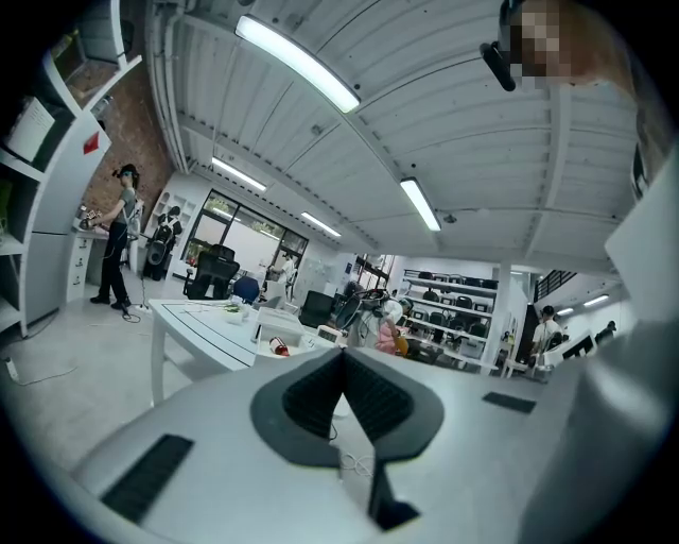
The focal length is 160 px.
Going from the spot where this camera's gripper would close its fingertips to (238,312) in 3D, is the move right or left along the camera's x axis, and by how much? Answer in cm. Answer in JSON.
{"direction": "left", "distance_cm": 46.3}

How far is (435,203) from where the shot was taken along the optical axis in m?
2.261

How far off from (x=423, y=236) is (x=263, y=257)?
4.157 meters

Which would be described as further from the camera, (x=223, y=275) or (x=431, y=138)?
(x=223, y=275)

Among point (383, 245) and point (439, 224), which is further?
point (383, 245)

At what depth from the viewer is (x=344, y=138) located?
1.713 m

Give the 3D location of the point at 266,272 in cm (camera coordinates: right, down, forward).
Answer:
(-207.4, 6.6, 422.9)

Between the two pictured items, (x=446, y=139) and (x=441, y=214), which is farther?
(x=441, y=214)

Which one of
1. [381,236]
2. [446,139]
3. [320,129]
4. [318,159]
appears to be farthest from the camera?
[381,236]

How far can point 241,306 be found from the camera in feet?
2.250

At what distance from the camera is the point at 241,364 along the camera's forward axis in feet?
1.202

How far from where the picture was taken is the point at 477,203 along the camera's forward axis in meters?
1.822

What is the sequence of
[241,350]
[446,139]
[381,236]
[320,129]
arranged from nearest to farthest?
[241,350], [446,139], [320,129], [381,236]

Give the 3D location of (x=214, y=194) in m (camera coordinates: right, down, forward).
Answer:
(-3.351, -2.000, 3.364)

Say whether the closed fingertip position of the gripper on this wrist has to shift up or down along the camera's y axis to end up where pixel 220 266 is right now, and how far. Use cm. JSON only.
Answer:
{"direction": "up", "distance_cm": 10.1}

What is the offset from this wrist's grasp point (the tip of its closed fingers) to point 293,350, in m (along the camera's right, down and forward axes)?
(-0.190, 0.251, 0.449)

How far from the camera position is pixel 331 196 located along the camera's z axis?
3.134m

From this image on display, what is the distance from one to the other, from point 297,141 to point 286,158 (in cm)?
50.5

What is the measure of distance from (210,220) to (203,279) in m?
2.978

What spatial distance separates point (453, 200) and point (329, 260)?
3.956 m

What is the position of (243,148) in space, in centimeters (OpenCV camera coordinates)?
(-173.5, -217.2, 217.0)

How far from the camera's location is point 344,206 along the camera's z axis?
3.402m

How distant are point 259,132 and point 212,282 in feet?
7.440

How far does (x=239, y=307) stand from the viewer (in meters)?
0.673

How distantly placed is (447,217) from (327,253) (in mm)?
3800

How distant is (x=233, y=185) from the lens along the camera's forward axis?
135.68 inches

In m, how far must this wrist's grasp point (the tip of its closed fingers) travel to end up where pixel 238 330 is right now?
0.645
